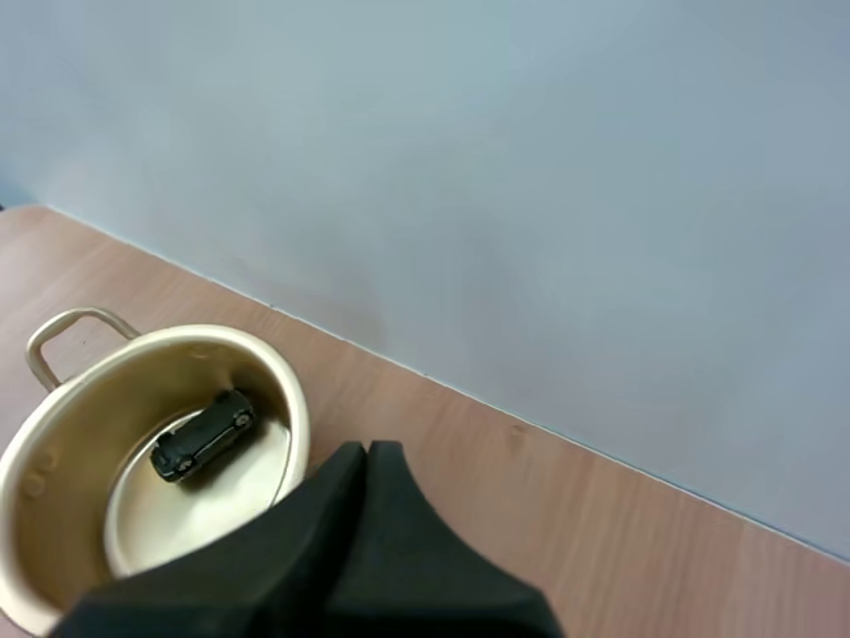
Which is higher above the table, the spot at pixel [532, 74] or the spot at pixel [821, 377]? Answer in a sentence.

Of the spot at pixel [532, 74] and the spot at pixel [821, 377], the spot at pixel [532, 74] is higher.

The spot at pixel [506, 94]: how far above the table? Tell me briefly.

The spot at pixel [506, 94] is 0.221 metres above the table.

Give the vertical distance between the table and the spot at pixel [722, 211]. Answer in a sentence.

Measured up from the table, the spot at pixel [722, 211] is at 0.200 metres.

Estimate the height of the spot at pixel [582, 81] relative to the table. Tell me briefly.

The spot at pixel [582, 81] is 0.230 metres above the table.

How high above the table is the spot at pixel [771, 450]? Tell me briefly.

The spot at pixel [771, 450] is 0.084 metres above the table.

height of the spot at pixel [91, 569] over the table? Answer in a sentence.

Measured up from the table, the spot at pixel [91, 569] is at 0.026 metres.

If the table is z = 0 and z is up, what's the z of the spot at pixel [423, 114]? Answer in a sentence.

Relative to the table, the height of the spot at pixel [423, 114] is 0.207 metres.

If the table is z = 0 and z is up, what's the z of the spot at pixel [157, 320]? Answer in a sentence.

Measured up from the table, the spot at pixel [157, 320] is at 0.000 metres.

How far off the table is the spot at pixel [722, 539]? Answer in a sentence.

Measured up from the table, the spot at pixel [722, 539] is at 0.000 metres.

